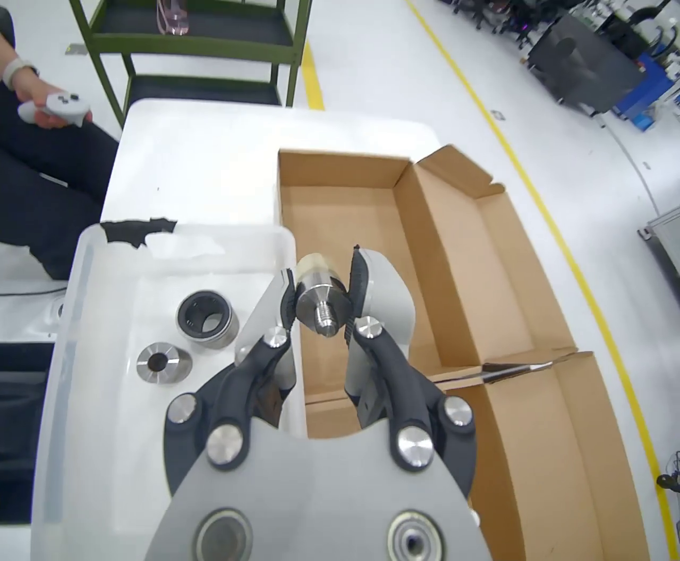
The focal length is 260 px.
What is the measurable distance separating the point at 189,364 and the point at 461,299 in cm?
32.8

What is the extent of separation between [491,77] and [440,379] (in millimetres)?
2779

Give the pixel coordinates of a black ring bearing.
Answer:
(206, 321)

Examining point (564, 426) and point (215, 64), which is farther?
point (215, 64)

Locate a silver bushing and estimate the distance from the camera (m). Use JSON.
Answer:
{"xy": [164, 363], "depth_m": 0.246}

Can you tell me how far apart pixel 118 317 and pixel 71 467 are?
0.478ft

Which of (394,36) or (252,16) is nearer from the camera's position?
(252,16)

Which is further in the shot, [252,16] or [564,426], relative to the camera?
[252,16]

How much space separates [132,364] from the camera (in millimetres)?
271

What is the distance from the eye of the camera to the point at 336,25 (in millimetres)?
1779

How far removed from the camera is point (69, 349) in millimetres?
194

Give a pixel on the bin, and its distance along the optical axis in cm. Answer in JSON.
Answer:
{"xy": [63, 340], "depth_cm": 18.7}

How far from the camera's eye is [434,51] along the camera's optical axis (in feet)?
6.480

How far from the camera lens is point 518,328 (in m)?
0.396

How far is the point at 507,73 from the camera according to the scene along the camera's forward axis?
2.167 meters

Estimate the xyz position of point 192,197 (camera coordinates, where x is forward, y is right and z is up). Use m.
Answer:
(0.367, -0.207, 0.106)

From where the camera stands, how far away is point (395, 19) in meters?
2.055

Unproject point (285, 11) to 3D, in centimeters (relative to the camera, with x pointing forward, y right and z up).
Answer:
(92.4, -19.0, 100.0)

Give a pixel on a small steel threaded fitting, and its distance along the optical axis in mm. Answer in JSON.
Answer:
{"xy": [319, 301], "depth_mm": 112}

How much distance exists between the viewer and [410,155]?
0.502m

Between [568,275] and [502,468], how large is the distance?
1509 mm
